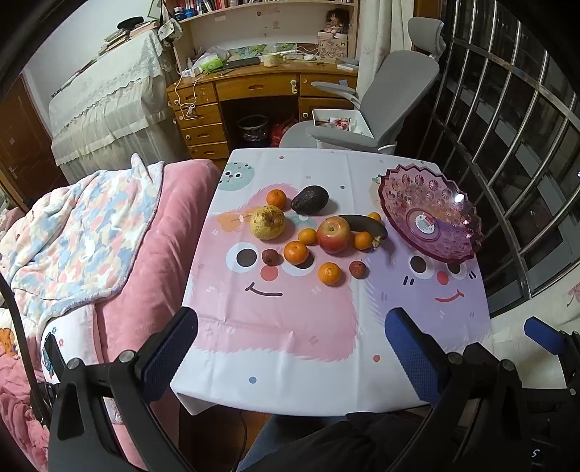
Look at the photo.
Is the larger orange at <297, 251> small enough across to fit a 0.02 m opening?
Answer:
no
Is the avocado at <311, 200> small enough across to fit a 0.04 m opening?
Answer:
no
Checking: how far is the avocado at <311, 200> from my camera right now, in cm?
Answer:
I'd say 44.9 cm.
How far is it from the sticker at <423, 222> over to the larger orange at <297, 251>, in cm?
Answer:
Approximately 31.6 cm.
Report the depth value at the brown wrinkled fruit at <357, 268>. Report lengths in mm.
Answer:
390 mm from the camera.
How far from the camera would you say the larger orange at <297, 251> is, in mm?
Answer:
It's about 404 mm away.
